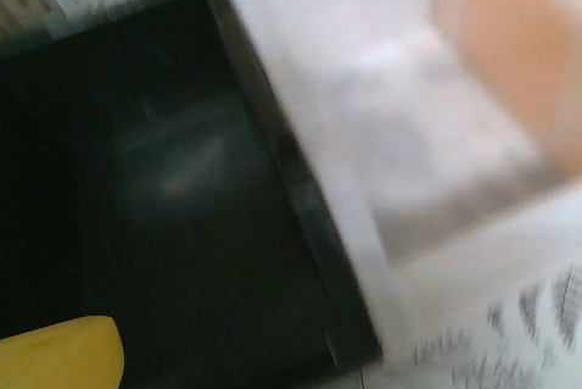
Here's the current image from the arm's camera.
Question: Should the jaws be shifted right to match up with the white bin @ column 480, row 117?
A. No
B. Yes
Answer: B. Yes

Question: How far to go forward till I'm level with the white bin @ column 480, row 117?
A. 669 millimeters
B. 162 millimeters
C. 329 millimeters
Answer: B. 162 millimeters

